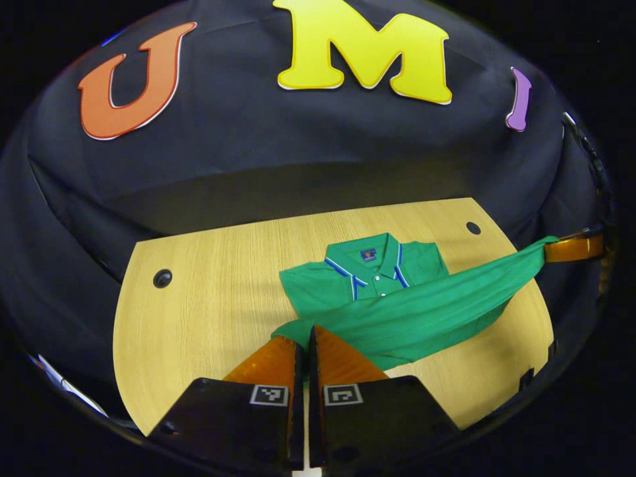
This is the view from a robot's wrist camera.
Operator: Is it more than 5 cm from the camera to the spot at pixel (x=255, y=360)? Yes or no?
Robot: yes
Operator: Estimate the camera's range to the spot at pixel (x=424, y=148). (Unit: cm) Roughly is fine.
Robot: 34 cm
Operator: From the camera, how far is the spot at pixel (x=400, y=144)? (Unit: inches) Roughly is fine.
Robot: 13 in
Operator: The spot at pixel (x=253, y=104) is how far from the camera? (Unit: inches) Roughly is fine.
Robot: 9 in
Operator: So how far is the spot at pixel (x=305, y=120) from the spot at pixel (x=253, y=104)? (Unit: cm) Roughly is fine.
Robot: 8 cm
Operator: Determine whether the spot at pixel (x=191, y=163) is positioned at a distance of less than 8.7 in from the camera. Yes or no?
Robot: no
